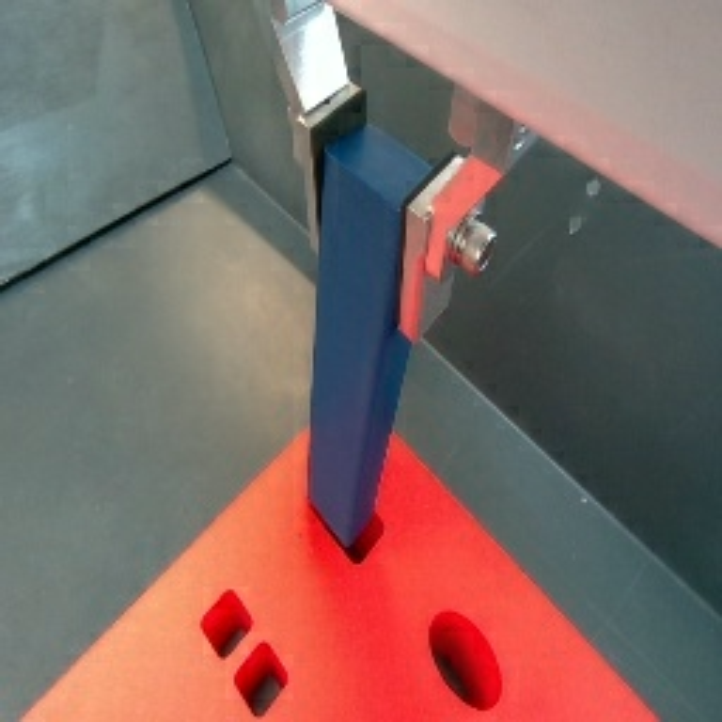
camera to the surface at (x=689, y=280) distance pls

About 0.244m

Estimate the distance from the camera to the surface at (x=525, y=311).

About 0.308m

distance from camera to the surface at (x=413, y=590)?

About 0.216m

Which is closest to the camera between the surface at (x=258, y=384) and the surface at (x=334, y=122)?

The surface at (x=334, y=122)

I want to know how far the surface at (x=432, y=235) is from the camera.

About 0.113m

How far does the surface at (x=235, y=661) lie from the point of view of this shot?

About 0.192m

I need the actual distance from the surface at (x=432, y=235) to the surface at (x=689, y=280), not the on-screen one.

About 0.214m

